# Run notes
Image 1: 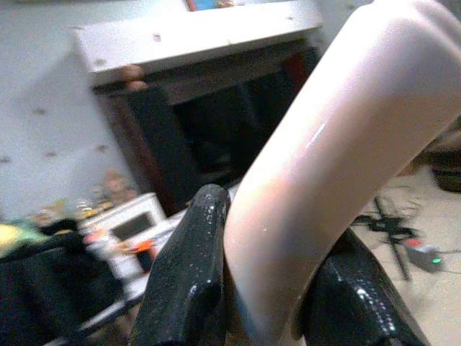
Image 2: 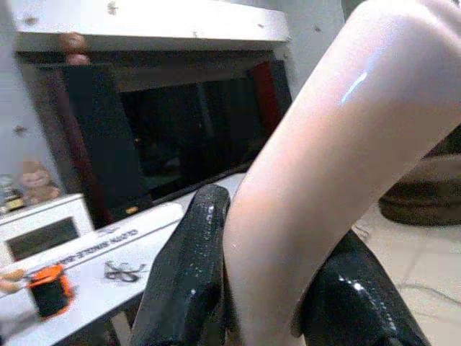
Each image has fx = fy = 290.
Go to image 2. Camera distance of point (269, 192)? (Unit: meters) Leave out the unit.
0.059
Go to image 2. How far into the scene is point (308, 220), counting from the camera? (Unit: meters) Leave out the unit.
0.061
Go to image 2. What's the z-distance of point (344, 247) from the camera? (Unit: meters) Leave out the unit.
0.066
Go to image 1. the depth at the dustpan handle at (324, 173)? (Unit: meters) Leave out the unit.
0.059
